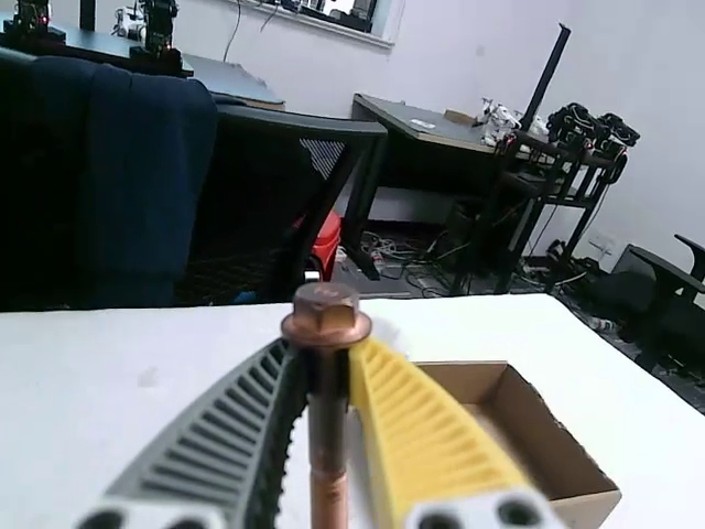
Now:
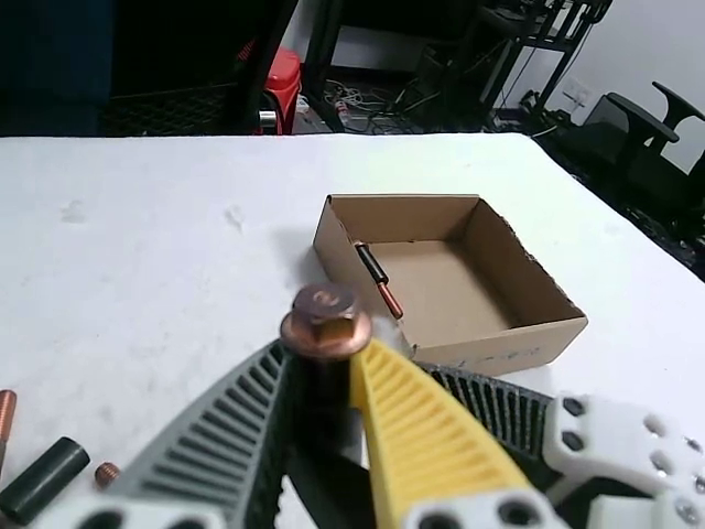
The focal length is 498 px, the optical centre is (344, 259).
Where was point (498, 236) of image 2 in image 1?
[527, 402]
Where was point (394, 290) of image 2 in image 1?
hidden
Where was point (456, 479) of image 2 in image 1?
on the gripper
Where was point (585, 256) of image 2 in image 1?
[617, 420]
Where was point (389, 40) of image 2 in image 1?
[419, 197]
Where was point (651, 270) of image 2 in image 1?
[685, 435]
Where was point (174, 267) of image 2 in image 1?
hidden
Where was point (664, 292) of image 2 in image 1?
[700, 458]
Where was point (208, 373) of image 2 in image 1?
out of view
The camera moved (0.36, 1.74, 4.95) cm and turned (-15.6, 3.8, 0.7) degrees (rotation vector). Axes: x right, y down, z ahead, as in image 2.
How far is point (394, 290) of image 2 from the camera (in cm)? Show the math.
Same point in image 1: hidden, so can't triangulate
Estimated depth ≈ 34.2 cm
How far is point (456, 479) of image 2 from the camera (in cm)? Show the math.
Same point in image 1: it moves with the camera, so can't triangulate
Estimated depth ≈ 7.9 cm
